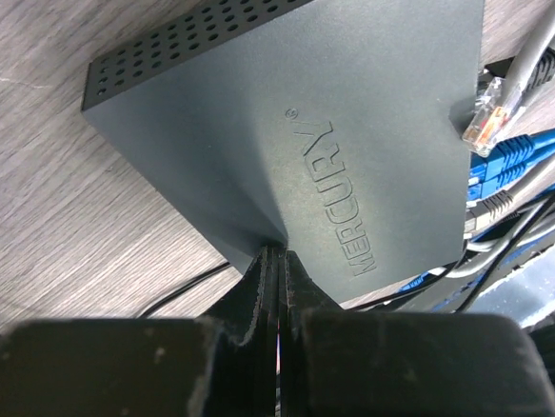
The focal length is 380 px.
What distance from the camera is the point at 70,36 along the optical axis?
0.318 feet

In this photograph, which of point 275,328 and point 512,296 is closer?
point 275,328

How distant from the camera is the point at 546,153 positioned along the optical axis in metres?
0.163

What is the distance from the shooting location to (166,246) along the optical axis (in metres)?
0.164

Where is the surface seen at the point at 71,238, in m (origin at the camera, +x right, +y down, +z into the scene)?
(-0.077, 0.011, 0.141)

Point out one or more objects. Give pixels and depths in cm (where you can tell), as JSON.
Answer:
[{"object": "Mercury network switch", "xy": [293, 120], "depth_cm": 10.2}, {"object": "loose clear plug", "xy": [483, 120]}]

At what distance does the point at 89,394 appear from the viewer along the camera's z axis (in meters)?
0.030

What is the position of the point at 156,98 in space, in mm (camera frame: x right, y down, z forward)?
(-29, -26, 89)

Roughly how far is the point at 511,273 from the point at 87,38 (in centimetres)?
46.8

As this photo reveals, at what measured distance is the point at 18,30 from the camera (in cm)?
9.2

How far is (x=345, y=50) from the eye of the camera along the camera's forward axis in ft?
0.296

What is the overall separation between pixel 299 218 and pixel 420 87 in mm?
59

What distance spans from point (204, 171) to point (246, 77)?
0.031 meters

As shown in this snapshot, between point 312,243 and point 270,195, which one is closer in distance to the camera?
point 270,195

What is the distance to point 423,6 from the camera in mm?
85

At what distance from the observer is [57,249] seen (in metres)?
0.142

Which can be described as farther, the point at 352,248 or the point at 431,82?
the point at 352,248

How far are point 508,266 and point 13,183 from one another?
17.47 inches
